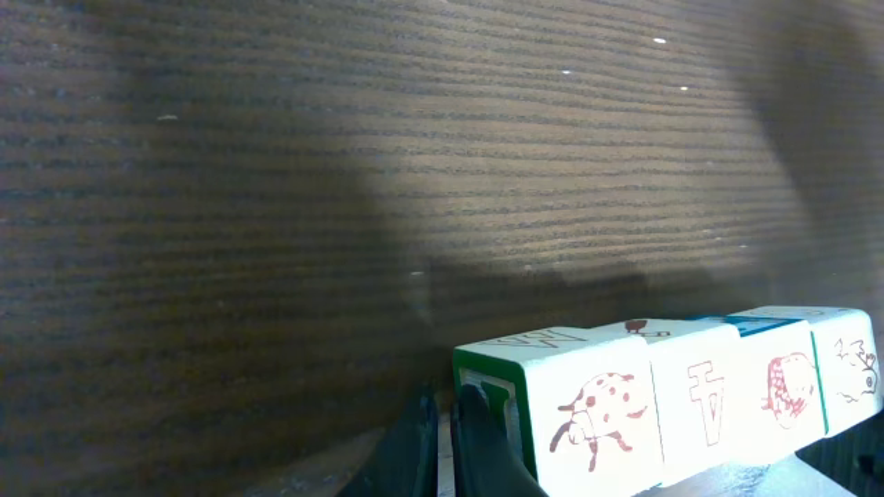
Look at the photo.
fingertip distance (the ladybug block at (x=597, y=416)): 32 mm
